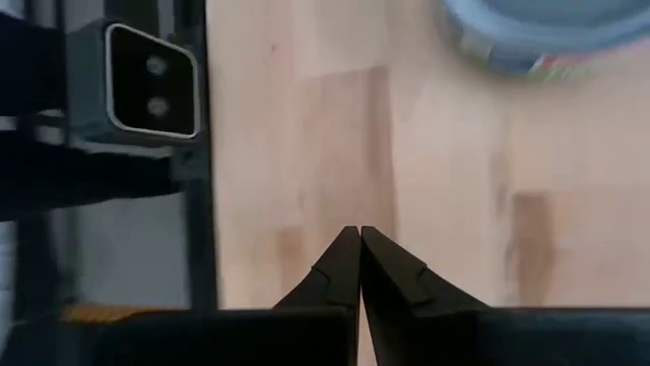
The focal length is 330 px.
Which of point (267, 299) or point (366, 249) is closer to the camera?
point (366, 249)

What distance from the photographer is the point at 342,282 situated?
0.068 m

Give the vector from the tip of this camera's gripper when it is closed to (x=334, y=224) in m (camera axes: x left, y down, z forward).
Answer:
(0.008, -0.001, 0.039)

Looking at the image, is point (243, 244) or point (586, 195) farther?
point (243, 244)

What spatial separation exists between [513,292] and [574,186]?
0.145 feet

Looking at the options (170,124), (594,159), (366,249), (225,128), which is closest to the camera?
(366,249)

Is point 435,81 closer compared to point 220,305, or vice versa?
point 435,81

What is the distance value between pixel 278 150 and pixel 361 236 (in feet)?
0.253

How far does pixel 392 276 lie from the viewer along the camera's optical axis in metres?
0.070

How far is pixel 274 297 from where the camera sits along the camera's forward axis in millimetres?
160

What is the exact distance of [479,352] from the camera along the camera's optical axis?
0.119 ft

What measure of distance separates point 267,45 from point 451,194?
11.0cm

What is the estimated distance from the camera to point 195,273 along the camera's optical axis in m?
0.176

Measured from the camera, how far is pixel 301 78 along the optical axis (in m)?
0.153

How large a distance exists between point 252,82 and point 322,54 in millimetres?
39

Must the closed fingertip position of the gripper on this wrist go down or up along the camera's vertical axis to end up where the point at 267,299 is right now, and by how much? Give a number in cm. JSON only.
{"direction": "down", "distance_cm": 3.8}

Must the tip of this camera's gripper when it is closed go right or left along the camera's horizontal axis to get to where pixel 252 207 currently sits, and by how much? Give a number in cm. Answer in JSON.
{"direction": "left", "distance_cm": 4.9}

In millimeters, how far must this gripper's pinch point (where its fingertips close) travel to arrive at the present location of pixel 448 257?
44

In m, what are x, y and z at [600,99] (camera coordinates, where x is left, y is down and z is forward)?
(-0.093, -0.029, 0.112)

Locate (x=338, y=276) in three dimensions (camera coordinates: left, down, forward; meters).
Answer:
(-0.002, 0.019, 0.070)

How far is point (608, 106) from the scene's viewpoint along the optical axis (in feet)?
0.366

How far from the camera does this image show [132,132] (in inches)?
5.23

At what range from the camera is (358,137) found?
0.472 feet

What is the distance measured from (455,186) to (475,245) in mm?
24

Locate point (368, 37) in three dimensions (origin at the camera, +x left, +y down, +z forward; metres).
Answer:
(-0.016, -0.064, 0.142)

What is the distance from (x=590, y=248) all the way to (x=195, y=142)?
0.558 ft

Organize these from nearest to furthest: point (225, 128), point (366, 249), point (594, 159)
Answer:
point (366, 249), point (594, 159), point (225, 128)
